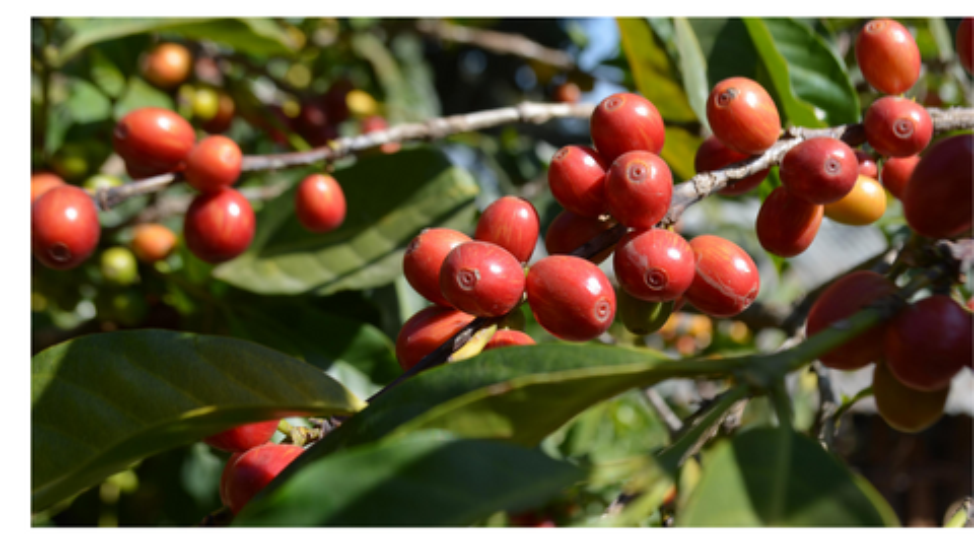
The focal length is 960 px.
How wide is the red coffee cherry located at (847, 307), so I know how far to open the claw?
1.2 centimeters.
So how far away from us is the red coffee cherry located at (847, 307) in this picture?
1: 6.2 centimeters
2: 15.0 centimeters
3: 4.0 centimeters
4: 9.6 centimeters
2
